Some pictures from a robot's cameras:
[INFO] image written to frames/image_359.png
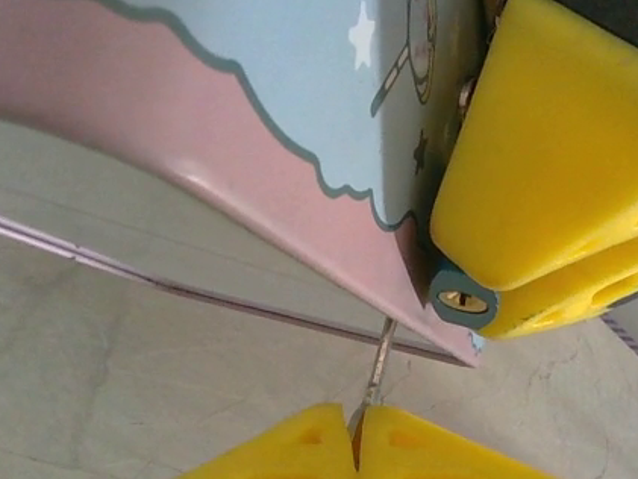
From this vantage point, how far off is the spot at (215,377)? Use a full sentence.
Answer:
The distance between the lens and the spot at (215,377) is 24.4 cm.
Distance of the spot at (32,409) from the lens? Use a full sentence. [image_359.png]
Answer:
Relative to the camera, the spot at (32,409) sits at a depth of 19.3 cm.
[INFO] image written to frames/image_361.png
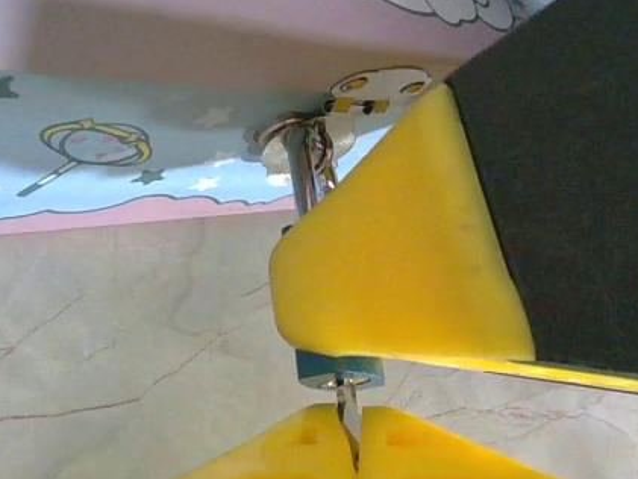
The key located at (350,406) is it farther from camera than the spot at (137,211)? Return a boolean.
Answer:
False
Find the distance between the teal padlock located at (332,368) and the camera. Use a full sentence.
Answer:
Seen from the camera, the teal padlock located at (332,368) lies at a depth of 9.0 cm.
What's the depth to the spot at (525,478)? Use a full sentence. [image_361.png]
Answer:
The distance between the lens and the spot at (525,478) is 6.9 cm.
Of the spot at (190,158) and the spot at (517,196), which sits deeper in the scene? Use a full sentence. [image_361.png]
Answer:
Between the spot at (190,158) and the spot at (517,196), the object deeper in the scene is the spot at (190,158).
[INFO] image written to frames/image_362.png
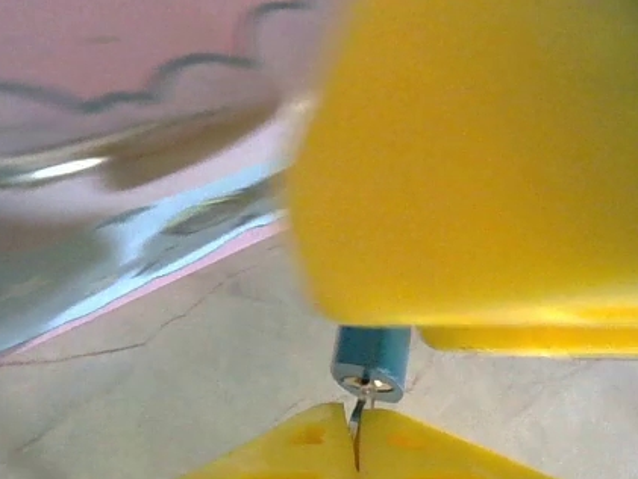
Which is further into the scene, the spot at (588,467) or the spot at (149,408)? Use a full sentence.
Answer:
Comparing the spot at (149,408) and the spot at (588,467), the more distant object is the spot at (588,467).
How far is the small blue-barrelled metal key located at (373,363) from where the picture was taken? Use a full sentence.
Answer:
The estimated depth of the small blue-barrelled metal key located at (373,363) from the camera is 8.6 cm.
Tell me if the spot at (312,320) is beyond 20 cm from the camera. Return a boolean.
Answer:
False
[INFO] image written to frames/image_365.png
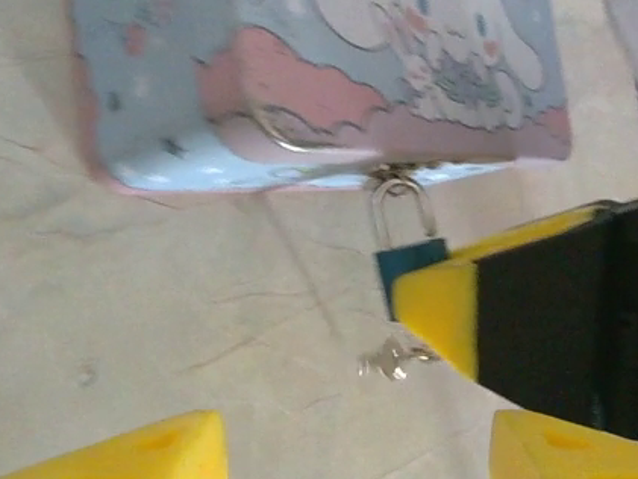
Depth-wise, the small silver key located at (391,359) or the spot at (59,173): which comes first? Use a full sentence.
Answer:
Comparing how far the small silver key located at (391,359) and the spot at (59,173) are from the camera, the nearer is the spot at (59,173).
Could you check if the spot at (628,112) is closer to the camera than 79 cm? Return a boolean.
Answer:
True
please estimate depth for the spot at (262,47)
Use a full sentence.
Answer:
The range from the camera to the spot at (262,47) is 12.5 cm.
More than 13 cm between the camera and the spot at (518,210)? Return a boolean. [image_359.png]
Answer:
False
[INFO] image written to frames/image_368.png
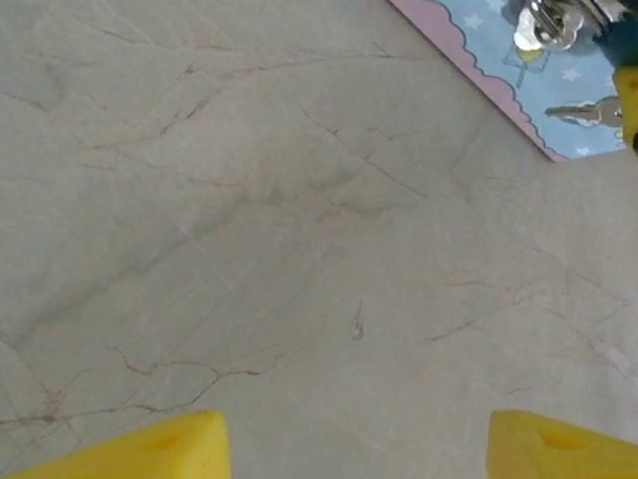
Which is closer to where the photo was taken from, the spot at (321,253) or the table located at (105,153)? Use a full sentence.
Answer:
Looking at the spot at (321,253) and the table located at (105,153), the camera sits closer to the table located at (105,153).
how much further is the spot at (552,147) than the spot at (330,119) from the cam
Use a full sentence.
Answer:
The difference in camera distance, the spot at (552,147) minus the spot at (330,119), is 6.8 cm.
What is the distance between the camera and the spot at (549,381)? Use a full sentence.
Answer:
In this image, the depth of the spot at (549,381) is roughly 24.8 cm.
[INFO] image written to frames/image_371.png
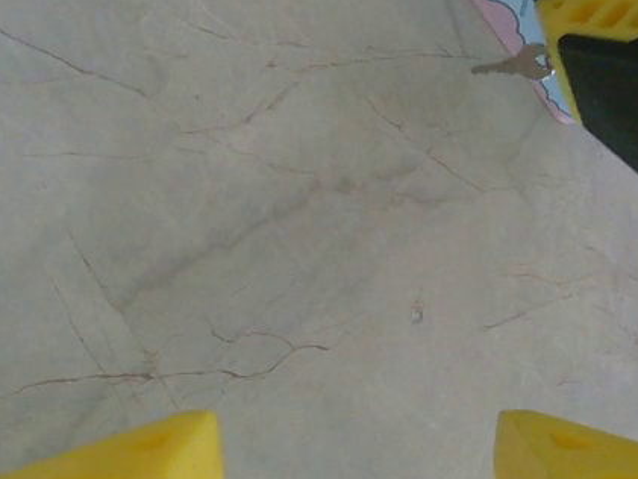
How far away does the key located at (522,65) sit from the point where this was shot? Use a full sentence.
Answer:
Looking through the camera, the key located at (522,65) is about 23.6 cm away.
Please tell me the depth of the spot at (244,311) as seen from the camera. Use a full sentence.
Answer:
The spot at (244,311) is at a depth of 15.8 cm.
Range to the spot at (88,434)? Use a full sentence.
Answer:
Judging by eye, the spot at (88,434) is 13.4 cm from the camera.
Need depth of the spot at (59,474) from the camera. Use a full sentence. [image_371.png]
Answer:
The depth of the spot at (59,474) is 7.5 cm.
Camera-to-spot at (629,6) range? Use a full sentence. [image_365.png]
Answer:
The spot at (629,6) sits 14.3 cm from the camera.
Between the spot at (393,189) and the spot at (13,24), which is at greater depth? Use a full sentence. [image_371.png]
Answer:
From the camera's viewpoint, the farther of the spot at (393,189) and the spot at (13,24) is the spot at (393,189).
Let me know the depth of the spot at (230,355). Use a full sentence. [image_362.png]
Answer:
The scene depth at the spot at (230,355) is 12.5 cm.
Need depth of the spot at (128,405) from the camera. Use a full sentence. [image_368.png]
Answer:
Judging by eye, the spot at (128,405) is 14.1 cm from the camera.
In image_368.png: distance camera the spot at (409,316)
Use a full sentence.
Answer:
Along the camera's viewing axis, the spot at (409,316) is 19.9 cm out.
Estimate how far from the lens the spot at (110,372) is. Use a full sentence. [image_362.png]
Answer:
The range from the camera to the spot at (110,372) is 11.2 cm.
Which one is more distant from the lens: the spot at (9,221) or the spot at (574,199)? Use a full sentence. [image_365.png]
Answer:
Seen from the camera, of the spot at (9,221) and the spot at (574,199) the further one is the spot at (574,199).
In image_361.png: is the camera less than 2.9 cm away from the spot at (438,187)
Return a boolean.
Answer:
False
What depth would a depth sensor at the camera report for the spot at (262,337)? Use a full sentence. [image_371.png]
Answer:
Along the camera's viewing axis, the spot at (262,337) is 16.0 cm out.
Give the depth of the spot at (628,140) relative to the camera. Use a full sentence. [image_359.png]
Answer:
The camera is separated from the spot at (628,140) by 6.9 cm.
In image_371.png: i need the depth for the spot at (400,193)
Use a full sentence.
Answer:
In camera coordinates, the spot at (400,193) has a depth of 19.3 cm.
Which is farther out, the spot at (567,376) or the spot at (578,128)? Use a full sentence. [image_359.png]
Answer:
Comparing the spot at (567,376) with the spot at (578,128), the object at greater depth is the spot at (567,376).
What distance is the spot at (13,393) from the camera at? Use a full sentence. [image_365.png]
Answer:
The range from the camera to the spot at (13,393) is 15.1 cm.
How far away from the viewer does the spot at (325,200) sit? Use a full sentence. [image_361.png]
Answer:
The camera sees the spot at (325,200) at a depth of 8.3 cm.
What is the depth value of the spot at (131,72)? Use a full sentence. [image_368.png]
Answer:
Along the camera's viewing axis, the spot at (131,72) is 14.6 cm out.
